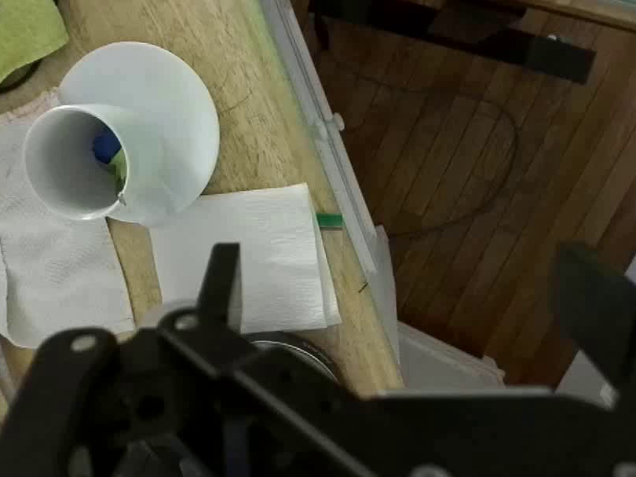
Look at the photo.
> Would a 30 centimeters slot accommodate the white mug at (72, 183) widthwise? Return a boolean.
True
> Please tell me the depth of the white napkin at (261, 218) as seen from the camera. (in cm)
55.5 centimeters
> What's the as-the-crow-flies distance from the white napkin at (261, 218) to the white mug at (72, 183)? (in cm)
17.3 centimeters
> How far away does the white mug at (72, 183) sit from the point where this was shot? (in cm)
50.1 centimeters
